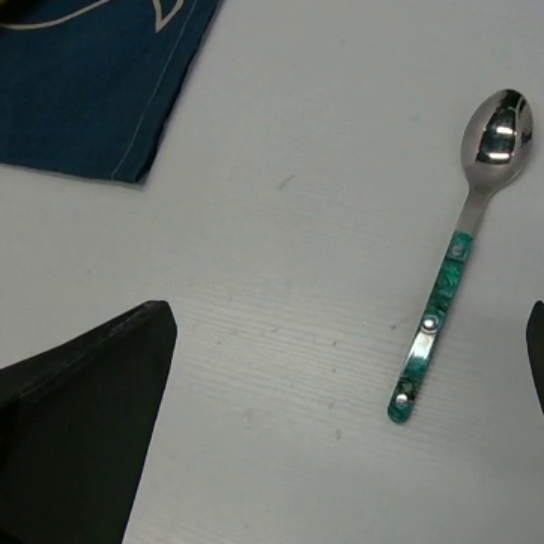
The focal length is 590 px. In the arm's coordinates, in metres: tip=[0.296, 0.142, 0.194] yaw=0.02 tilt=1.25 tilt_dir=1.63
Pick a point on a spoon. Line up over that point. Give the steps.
Spoon: at (496, 142)
Going straight down, the gripper lands at: (389, 401)
Gap right in the picture ≈ 0.069 m
Gap up in the picture ≈ 0.151 m
Picture right, in the arm's axes = (cos(yaw), sin(yaw)) = (cos(0.02), sin(0.02)) = (1.000, 0.020)
Picture up, in the arm's axes = (-sin(yaw), cos(yaw)) = (-0.020, 1.000)
Move = gap right × picture right + gap up × picture up = 0.069 × (1.000, 0.020) + 0.151 × (-0.020, 1.000) = (0.066, 0.152) m
Target = tip + move = (0.296, 0.142) + (0.066, 0.152) = (0.362, 0.294) m
Length of the move = √(0.066² + 0.152²) = 0.166 m
Lined up already (within 0.02 m)? 0.166 ≥ 0.02, so no
